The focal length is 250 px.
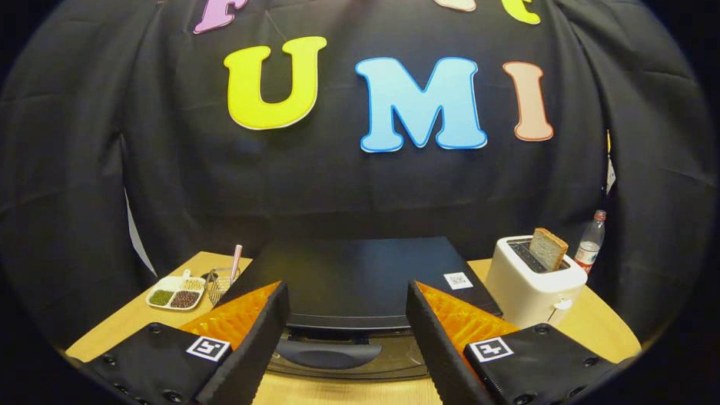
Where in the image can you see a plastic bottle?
(590, 240)

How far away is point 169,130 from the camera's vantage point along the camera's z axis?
0.596 meters

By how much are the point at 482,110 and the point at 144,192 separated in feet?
3.825

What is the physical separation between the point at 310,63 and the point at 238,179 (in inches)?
16.83

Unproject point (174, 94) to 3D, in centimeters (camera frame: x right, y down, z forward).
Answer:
(-61.9, -39.4, 56.8)

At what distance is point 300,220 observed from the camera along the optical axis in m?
0.671

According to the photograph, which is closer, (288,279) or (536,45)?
(288,279)

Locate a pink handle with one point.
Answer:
(237, 255)

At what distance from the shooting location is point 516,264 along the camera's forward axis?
1.107 ft

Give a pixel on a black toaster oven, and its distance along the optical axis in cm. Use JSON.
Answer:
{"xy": [356, 279], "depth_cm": 30.2}

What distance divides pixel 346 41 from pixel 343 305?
0.710 metres

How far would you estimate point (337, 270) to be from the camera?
325 mm

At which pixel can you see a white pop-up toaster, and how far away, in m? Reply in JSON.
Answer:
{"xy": [536, 283], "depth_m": 0.275}

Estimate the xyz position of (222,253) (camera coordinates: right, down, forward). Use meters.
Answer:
(-0.444, 0.199, 0.702)

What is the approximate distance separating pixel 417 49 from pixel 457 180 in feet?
1.448

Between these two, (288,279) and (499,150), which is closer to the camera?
(288,279)

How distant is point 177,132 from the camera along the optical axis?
1.972 feet

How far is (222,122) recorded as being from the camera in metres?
0.601

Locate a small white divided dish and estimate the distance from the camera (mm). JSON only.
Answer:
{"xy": [175, 294], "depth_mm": 404}

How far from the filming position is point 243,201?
658 millimetres

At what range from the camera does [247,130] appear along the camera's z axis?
60.8cm
